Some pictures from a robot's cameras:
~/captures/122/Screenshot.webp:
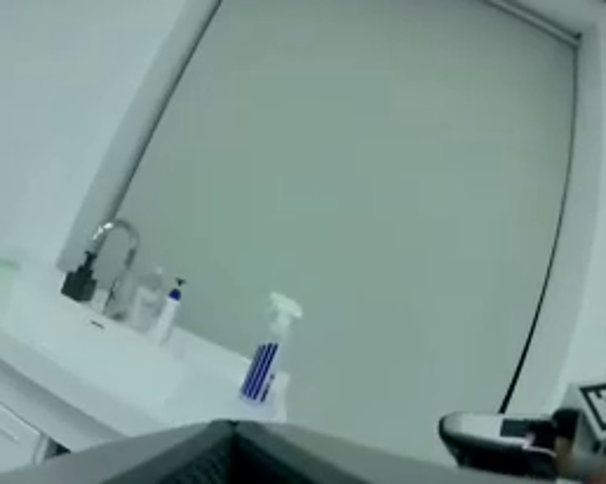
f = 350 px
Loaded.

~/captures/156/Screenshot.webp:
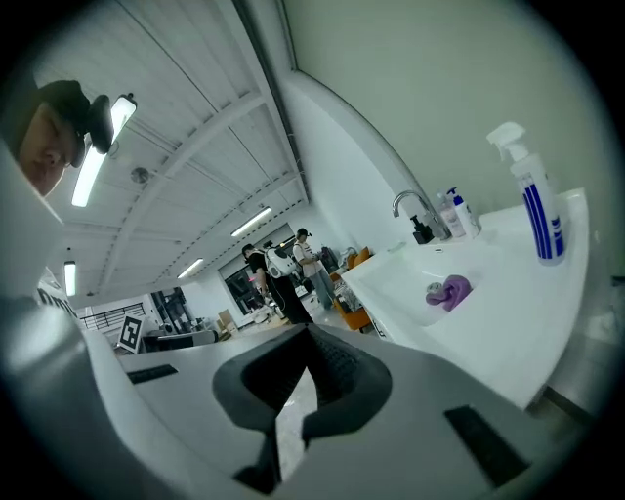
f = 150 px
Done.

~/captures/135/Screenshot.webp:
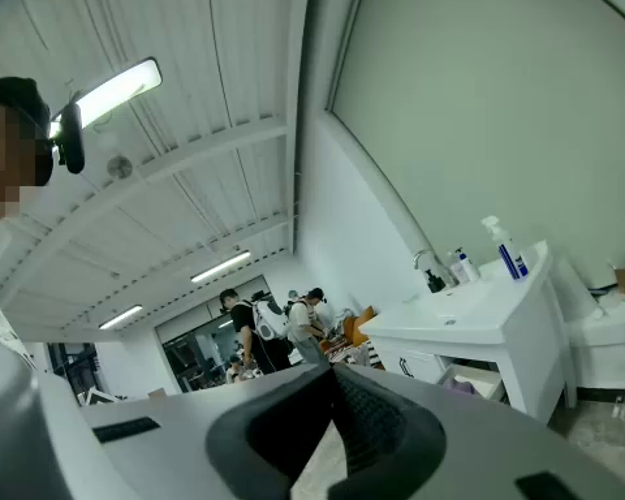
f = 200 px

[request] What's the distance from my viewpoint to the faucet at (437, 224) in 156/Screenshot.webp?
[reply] 46.3 cm
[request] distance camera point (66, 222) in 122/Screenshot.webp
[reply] 95.1 cm
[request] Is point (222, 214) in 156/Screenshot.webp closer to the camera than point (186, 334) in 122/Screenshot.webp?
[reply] no
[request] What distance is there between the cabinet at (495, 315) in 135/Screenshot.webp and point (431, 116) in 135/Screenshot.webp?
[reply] 108.4 cm
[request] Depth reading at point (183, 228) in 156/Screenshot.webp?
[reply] 262.9 cm
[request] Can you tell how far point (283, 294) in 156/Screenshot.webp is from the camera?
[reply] 185.2 cm
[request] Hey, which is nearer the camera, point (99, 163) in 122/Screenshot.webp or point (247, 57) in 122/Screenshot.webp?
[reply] point (99, 163) in 122/Screenshot.webp
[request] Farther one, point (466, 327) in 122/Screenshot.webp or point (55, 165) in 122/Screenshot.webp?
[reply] point (466, 327) in 122/Screenshot.webp
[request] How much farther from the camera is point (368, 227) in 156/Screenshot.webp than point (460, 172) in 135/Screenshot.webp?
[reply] 64.7 cm
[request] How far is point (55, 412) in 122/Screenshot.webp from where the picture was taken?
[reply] 43.4 cm
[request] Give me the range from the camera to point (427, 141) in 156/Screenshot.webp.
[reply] 50.5 cm
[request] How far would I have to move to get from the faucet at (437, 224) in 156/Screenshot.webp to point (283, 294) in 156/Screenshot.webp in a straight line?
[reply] 174.6 cm
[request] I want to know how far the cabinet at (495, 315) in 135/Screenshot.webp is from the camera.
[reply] 36.8 cm
